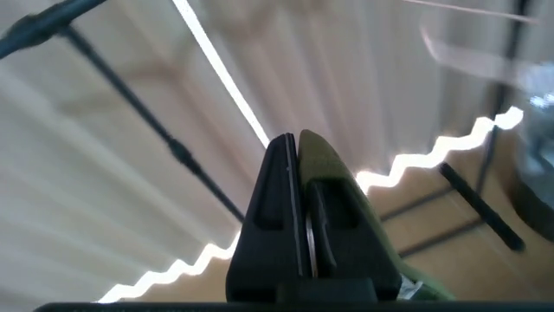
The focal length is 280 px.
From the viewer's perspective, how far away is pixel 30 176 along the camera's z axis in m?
0.806

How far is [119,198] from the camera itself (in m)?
0.960

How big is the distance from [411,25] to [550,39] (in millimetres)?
534

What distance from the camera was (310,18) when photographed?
0.714 meters

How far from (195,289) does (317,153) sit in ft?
4.639

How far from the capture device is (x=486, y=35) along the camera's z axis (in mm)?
852

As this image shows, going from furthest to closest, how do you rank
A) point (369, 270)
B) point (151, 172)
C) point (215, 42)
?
point (151, 172), point (215, 42), point (369, 270)

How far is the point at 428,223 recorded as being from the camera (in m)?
1.064

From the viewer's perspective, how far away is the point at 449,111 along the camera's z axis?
1.049 m

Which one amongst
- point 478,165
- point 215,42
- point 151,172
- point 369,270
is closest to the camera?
point 369,270

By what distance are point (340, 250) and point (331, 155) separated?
45 millimetres

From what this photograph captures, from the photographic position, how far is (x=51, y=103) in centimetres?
67.3

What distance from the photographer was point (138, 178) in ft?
2.984

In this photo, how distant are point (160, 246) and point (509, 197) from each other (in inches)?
53.72

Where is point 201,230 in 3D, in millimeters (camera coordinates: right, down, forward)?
(-305, 319, 1211)

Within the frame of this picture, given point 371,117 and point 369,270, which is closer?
point 369,270

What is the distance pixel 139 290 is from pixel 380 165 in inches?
50.90

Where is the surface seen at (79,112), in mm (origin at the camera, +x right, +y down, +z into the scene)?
(-485, -107, 710)

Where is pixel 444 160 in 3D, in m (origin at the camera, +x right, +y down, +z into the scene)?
(0.721, 0.024, 1.185)

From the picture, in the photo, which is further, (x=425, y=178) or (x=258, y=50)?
(x=425, y=178)

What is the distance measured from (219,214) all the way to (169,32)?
736mm

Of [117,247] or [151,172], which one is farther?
[117,247]

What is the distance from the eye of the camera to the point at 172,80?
29.72 inches
